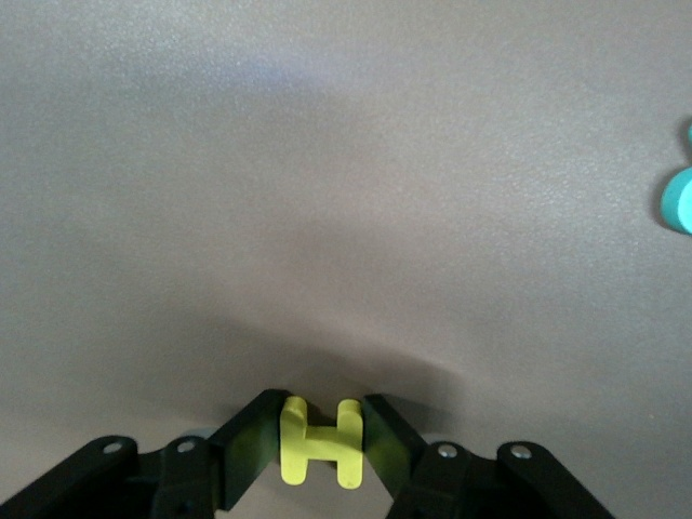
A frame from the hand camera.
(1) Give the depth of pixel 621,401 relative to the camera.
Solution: It's about 14.3 centimetres away.
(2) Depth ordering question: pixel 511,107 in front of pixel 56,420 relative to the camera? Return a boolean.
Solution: true
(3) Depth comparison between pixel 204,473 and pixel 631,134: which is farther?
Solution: Looks like pixel 631,134.
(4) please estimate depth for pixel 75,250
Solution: 13.8 centimetres.
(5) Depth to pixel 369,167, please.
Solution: Roughly 12.7 centimetres.
